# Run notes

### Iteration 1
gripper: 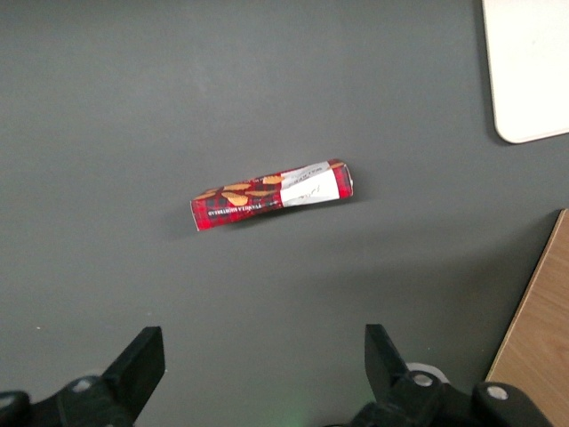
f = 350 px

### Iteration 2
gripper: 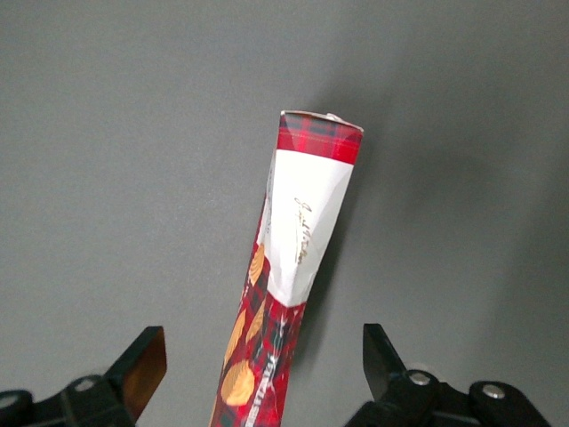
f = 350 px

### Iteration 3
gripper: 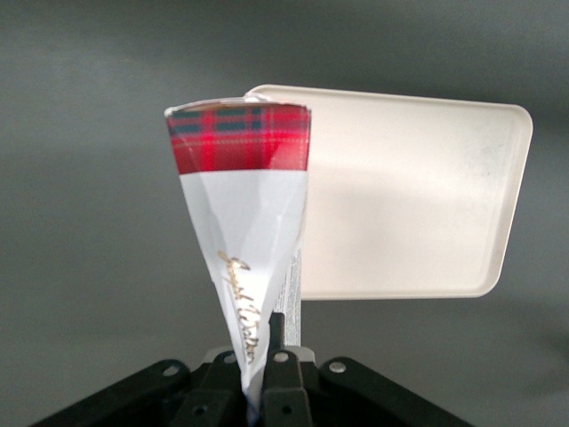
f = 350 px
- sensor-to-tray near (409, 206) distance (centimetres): 45.9
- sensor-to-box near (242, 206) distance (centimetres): 10.5
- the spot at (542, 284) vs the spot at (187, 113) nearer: spot at (187, 113)
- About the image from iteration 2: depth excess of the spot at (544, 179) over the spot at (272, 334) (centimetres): 9.3
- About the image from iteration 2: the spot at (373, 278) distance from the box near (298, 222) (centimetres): 14.5
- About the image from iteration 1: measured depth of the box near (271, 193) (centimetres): 45.0
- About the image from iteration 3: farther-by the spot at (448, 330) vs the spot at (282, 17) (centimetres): 12.8
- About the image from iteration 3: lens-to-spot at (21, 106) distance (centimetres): 37.4
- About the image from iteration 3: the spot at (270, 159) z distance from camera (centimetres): 10.4
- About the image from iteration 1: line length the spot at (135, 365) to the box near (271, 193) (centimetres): 34.1
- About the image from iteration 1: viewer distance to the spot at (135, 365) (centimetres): 12.1
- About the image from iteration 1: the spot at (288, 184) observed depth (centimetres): 46.9
